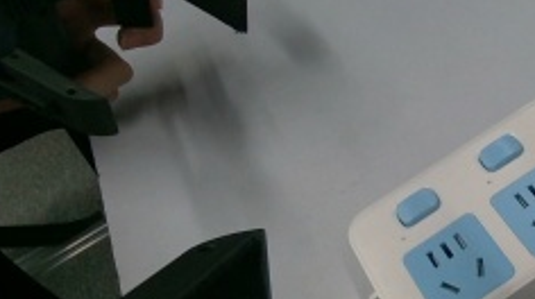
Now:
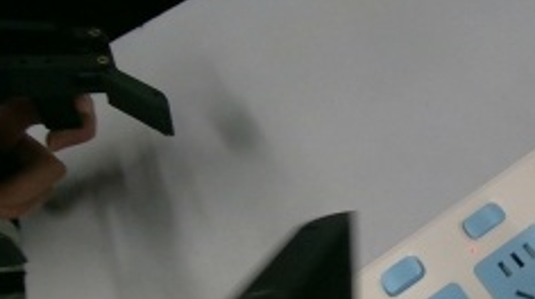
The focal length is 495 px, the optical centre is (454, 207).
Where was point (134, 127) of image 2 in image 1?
[195, 43]
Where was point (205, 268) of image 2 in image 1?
[280, 167]
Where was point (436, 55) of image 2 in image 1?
out of view
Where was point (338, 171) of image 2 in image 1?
[412, 77]
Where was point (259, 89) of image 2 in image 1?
[323, 6]
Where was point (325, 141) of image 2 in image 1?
[396, 51]
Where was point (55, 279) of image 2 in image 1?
[126, 181]
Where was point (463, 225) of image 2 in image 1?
out of view
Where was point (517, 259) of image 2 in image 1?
out of view
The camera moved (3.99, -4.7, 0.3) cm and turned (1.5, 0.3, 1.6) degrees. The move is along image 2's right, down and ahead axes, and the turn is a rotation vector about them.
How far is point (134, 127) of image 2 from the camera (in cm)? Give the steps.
In image 1: (195, 43)
Lens distortion: small
Without the rotation = (195, 43) rotated by (-1.5, -0.3, -1.6) degrees = (190, 64)
Parallax in y = 64 - 127 = -63 px
Pixels from centre = 64 - 207 = -143 px
Depth = (focal length * move down - pixels from centre * move ahead) / parallax = (495 * (-4.7) - (-143) * 0.3) / (-63) = (-2326.5 - (-42.9)) / (-63) = -2283.6 / (-63) = 36.2 cm
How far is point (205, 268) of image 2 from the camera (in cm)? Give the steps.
In image 1: (280, 167)
Lens distortion: small
Without the rotation = (280, 167) rotated by (-1.5, -0.3, -1.6) degrees = (277, 185)
Parallax in y = 185 - 268 = -83 px
Pixels from centre = 185 - 207 = -22 px
Depth = (focal length * move down - pixels from centre * move ahead) / parallax = (495 * (-4.7) - (-22) * 0.3) / (-83) = (-2326.5 - (-6.6)) / (-83) = -2319.9 / (-83) = 28.0 cm
